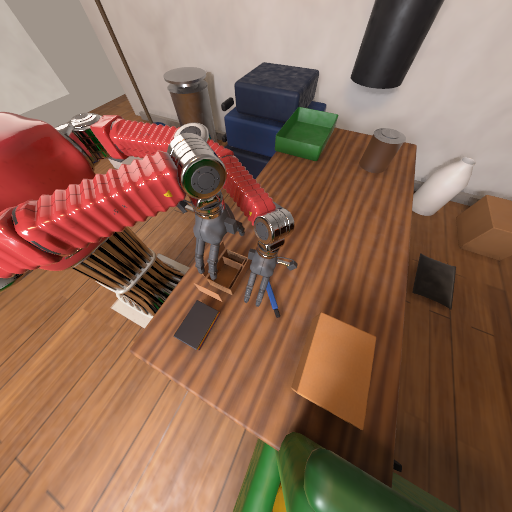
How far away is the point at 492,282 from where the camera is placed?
142.9 centimetres

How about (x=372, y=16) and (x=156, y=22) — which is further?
(x=156, y=22)

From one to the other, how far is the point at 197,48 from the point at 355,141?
1.985 m

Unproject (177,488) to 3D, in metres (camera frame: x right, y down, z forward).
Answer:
(-0.389, 1.152, 0.902)

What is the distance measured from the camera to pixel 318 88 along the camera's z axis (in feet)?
5.585

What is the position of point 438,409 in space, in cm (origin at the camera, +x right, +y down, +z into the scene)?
(104.7, 88.1, 104.4)

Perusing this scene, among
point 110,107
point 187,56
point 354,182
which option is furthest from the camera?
point 110,107

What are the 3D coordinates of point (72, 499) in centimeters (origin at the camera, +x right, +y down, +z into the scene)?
(-89.5, 118.7, 88.7)

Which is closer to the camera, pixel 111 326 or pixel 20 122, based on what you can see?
pixel 20 122

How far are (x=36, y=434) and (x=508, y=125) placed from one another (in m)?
3.736

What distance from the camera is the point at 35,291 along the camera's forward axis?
1.430 metres

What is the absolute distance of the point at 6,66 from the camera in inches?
106.62

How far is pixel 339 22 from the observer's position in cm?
135.9

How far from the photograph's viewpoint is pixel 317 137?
1.215 m

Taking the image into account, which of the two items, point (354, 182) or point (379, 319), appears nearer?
point (379, 319)

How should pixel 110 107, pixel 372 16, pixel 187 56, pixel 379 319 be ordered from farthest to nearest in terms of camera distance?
pixel 110 107, pixel 187 56, pixel 372 16, pixel 379 319

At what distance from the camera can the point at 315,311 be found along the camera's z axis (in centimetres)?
64.4

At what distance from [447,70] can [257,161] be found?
150.5 centimetres

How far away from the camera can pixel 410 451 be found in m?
0.959

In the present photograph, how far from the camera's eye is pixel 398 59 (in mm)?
1196

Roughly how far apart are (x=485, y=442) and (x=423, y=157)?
2139 millimetres

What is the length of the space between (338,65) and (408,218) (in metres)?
1.579

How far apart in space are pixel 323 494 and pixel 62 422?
1558 millimetres
